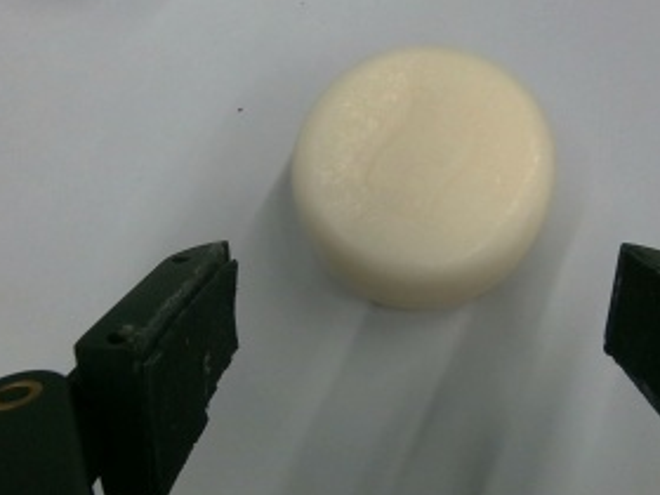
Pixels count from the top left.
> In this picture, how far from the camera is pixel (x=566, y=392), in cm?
Around 13cm.
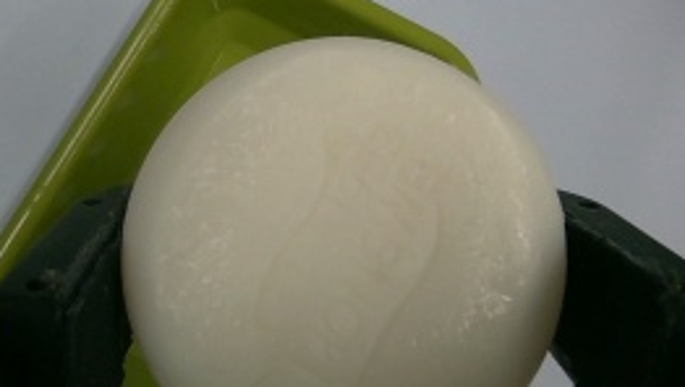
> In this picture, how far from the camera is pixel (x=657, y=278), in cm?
Around 7cm.
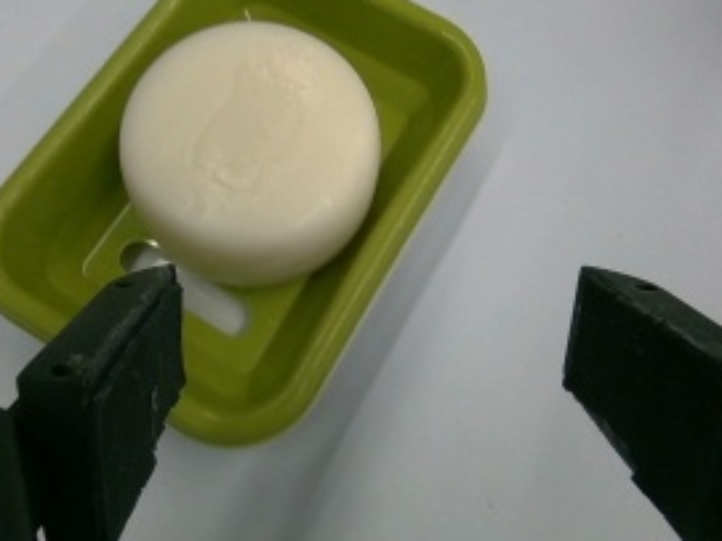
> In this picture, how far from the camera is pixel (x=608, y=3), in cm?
Around 22cm.
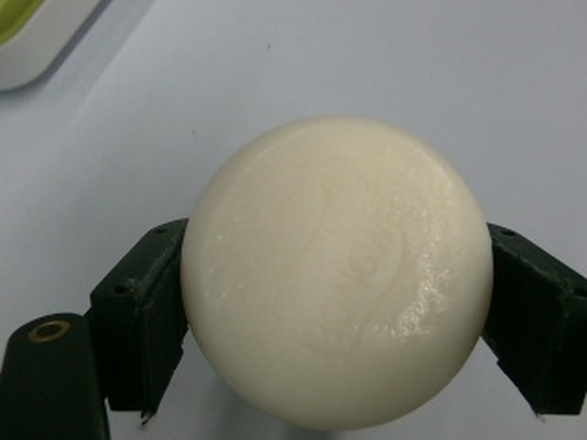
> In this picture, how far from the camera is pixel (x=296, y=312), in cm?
Around 7cm.
